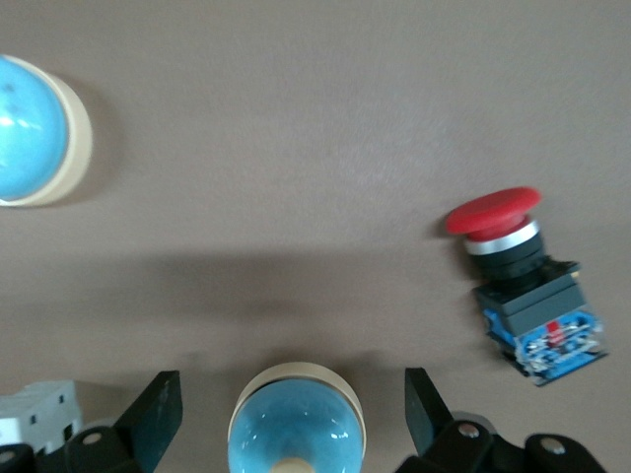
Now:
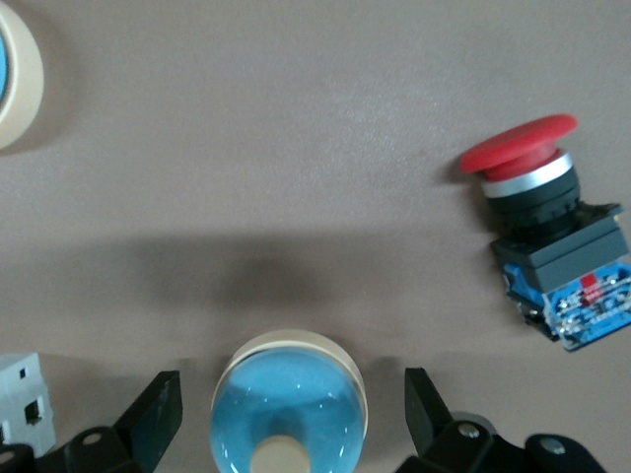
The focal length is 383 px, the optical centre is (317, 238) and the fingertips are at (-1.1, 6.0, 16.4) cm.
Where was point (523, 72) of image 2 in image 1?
[499, 145]
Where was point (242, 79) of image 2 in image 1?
[261, 146]
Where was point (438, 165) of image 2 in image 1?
[428, 221]
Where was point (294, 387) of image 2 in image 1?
[303, 415]
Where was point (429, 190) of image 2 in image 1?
[420, 243]
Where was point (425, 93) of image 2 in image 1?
[417, 161]
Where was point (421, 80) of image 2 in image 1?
[414, 150]
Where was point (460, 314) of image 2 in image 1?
[447, 350]
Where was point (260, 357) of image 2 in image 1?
[274, 388]
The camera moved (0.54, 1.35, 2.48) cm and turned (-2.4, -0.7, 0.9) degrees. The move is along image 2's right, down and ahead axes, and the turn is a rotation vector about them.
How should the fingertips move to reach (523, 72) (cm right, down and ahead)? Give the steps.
Same point in image 1: (499, 145)
Lens distortion: small
With the camera's turn undone = (499, 145) rotated by (2.4, 0.7, -0.9) degrees = (505, 124)
Parallax in y = 124 - 72 = 52 px
Pixels from centre = 124 - 238 = -114 px
Depth = (focal length * move down - pixels from centre * move ahead) / parallax = (383 * 1.35 - (-114) * 2.48) / 52 = (517.05 - (-282.72)) / 52 = 799.77 / 52 = 15.4 cm
Right of the camera: about 8.4 cm
Down from the camera: about -6.8 cm
Offset = (right, down, depth) - fingertips = (8.4, -6.8, 15.4) - (-1.1, 6.0, 16.4) = (9.5, -12.8, -1.0) cm
Between the fingers? no
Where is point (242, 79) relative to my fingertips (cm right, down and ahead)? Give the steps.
Same point in image 1: (261, 146)
Lens distortion: small
With the camera's turn undone = (261, 146) rotated by (2.4, 0.7, -0.9) degrees = (264, 130)
Parallax in y = 130 - 79 = 51 px
Pixels from centre = 130 - 238 = -108 px
Depth = (focal length * move down - pixels from centre * move ahead) / parallax = (383 * 1.35 - (-108) * 2.48) / 51 = (517.05 - (-267.84)) / 51 = 784.89 / 51 = 15.4 cm
Right of the camera = (x - centre x) * depth / focal length = (242 - 317) * 15.4 / 383 = -3.0 cm
Down from the camera = (y - centre y) * depth / focal length = (79 - 238) * 15.4 / 383 = -6.4 cm
Offset = (right, down, depth) - fingertips = (-3.0, -6.4, 15.4) - (-1.1, 6.0, 16.4) = (-1.9, -12.4, -1.0) cm
Between the fingers? no
